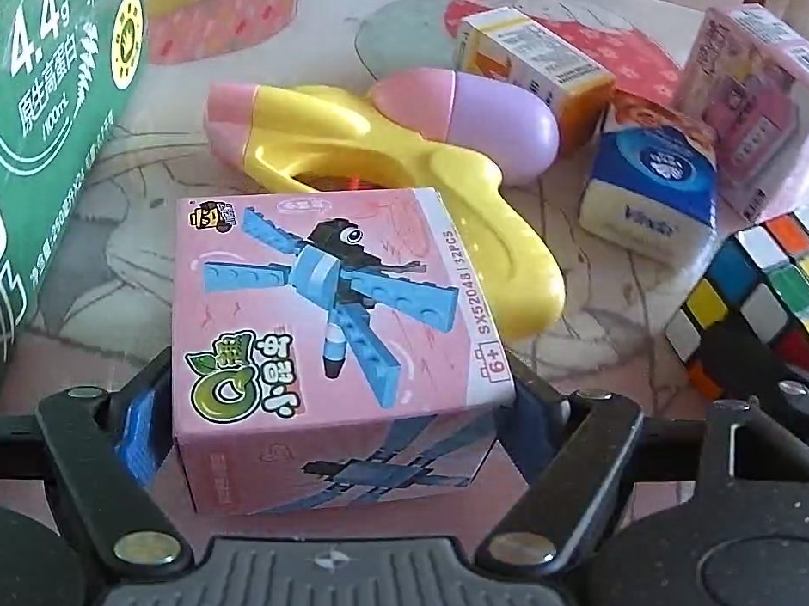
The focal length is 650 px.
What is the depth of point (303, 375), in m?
0.123
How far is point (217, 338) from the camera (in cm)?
12.6
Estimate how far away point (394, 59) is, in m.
0.336
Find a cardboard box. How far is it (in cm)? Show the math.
Location: (342, 363)
Endpoints: (173, 358), (501, 344)
Apparent size = √((501 − 173)² + (358 − 344)²) = 328 px
Physical size ≈ 6.6 cm
Distance from the camera = focal length × physical size / apparent size = 650 × 6.6 / 328 = 13.1 cm
